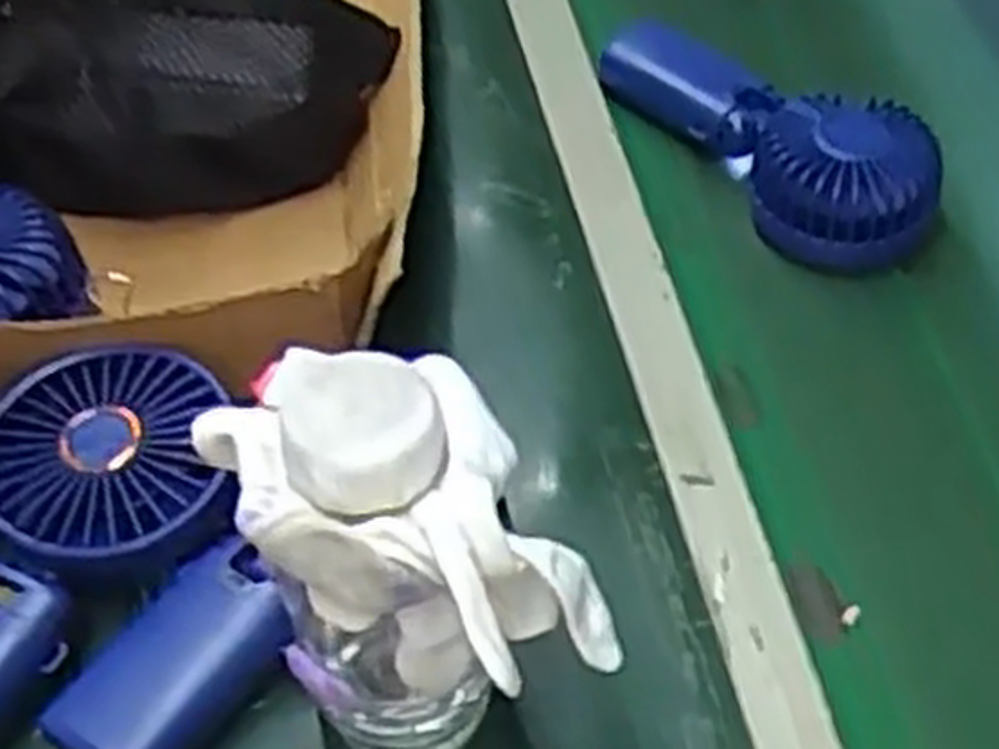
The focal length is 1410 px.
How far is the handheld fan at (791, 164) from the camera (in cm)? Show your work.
Edge pixels: (598, 80), (941, 198)
Real size ≈ 17.5 cm
Apparent size = √((941 - 598)² + (198 - 80)²) = 363 px
Distance from the camera = focal length · real size / apparent size = 1410 · 17.5 / 363 = 68.0 cm
